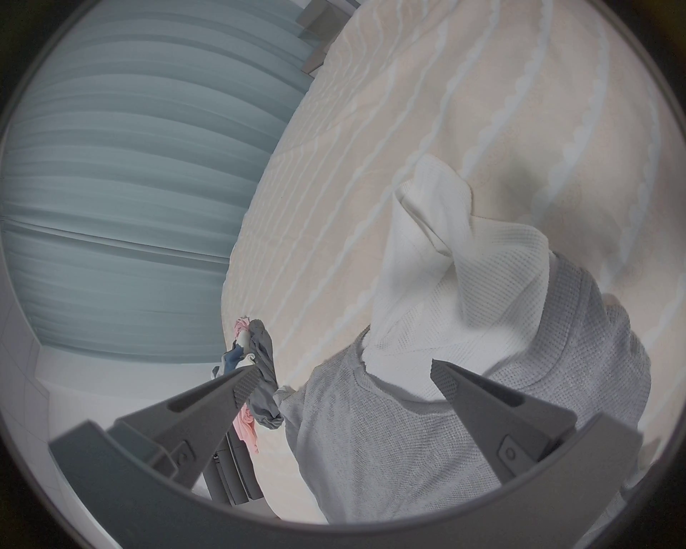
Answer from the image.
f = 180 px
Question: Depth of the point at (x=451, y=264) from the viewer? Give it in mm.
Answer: It's 147 mm away.

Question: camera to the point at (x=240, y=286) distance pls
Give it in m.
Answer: Around 0.794 m.

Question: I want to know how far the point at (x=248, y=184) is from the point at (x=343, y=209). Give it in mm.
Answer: About 1058 mm.

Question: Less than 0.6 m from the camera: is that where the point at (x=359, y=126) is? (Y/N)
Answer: Y

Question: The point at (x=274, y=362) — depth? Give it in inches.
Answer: Maybe 17.1 in.

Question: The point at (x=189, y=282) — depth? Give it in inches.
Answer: I'd estimate 46.4 in.

